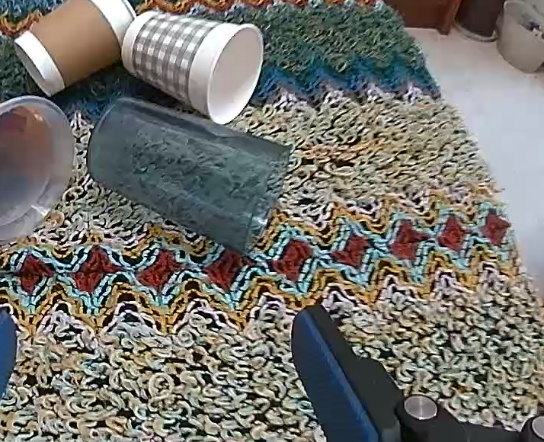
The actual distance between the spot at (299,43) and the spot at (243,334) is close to 10.1 in.
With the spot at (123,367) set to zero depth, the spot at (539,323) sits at 1.9 in.
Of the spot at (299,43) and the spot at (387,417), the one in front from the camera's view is the spot at (387,417).
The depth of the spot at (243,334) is 10.1 in.
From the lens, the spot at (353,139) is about 13.5 in away.
